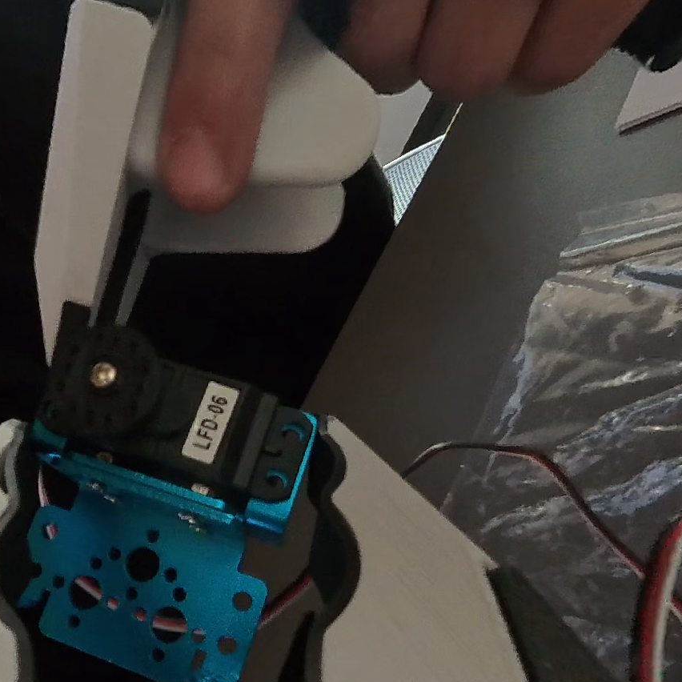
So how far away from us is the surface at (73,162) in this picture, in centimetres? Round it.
~12 centimetres.
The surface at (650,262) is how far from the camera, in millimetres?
~203 millimetres.
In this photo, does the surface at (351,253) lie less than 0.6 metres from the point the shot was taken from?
Yep.
